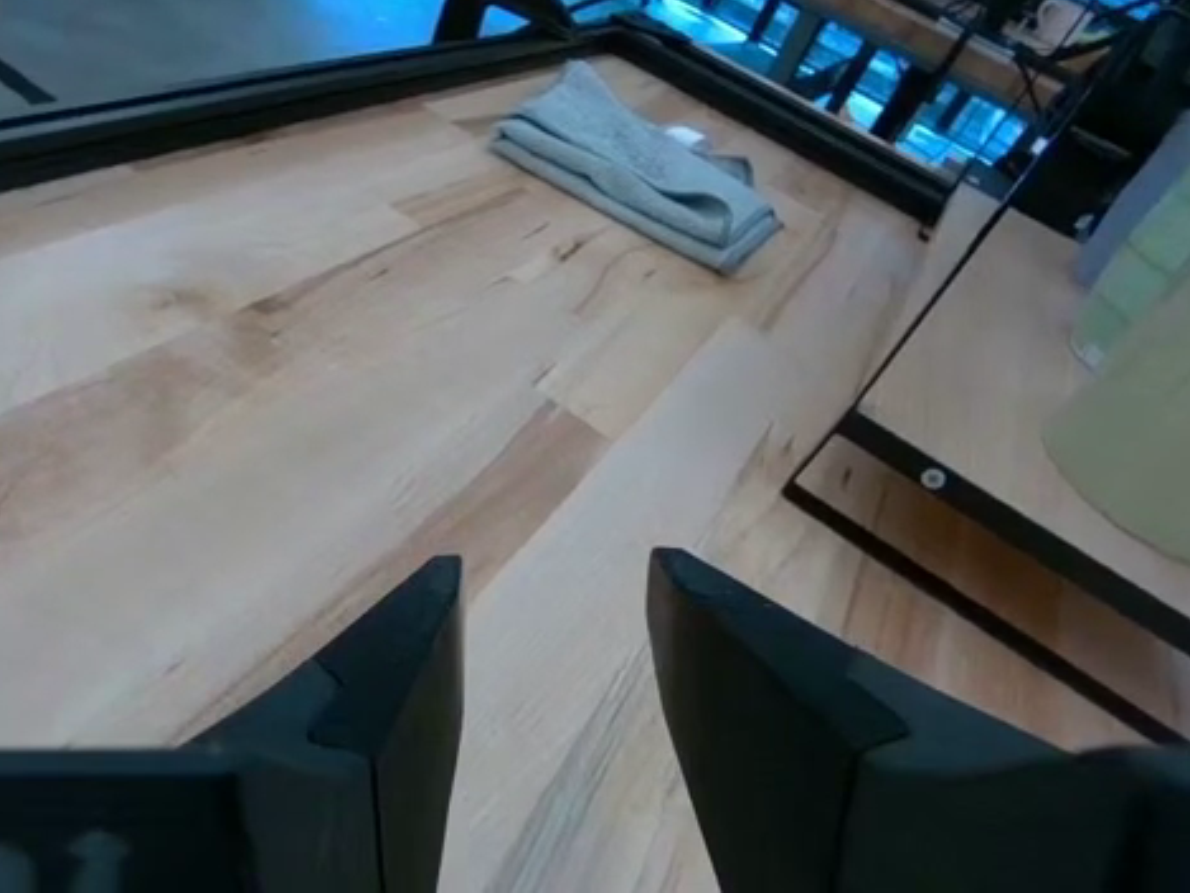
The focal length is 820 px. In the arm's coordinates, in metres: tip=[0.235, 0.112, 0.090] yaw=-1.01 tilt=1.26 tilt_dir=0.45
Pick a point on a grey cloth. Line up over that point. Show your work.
Grey cloth: at (574, 135)
Going straight down, the gripper lands: below the image
Error right in the image ≈ 0.066 m
Error up in the image ≈ 0.406 m
Image right, in the arm's axes = (cos(yaw), sin(yaw)) = (cos(-1.01), sin(-1.01)) = (0.532, -0.847)
Image up, in the arm's axes = (-sin(yaw), cos(yaw)) = (0.847, 0.532)
Move = error right × image right + error up × image up = 0.066 × (0.532, -0.847) + 0.406 × (0.847, 0.532) = (0.379, 0.160) m
Goal = tip + move = (0.235, 0.112) + (0.379, 0.160) = (0.614, 0.272) m
Length of the move = √(0.379² + 0.160²) = 0.411 m
Lined up to begin with (within 0.02 m)? 0.411 ≥ 0.02, so no
